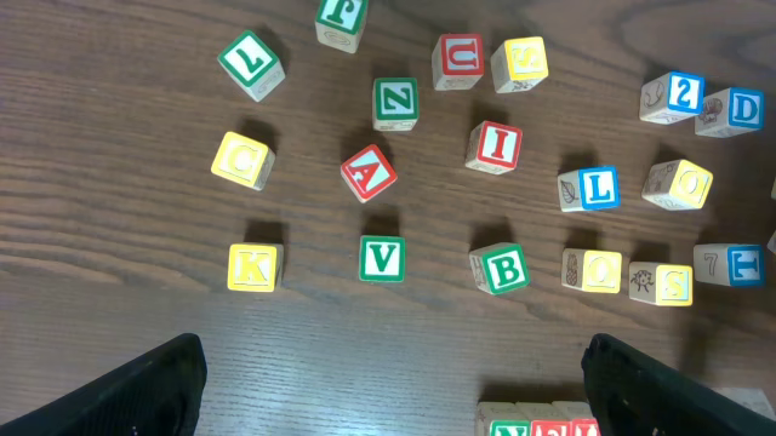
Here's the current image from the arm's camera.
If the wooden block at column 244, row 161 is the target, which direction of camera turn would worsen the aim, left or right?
right
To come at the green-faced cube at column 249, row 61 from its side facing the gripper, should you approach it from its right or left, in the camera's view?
right
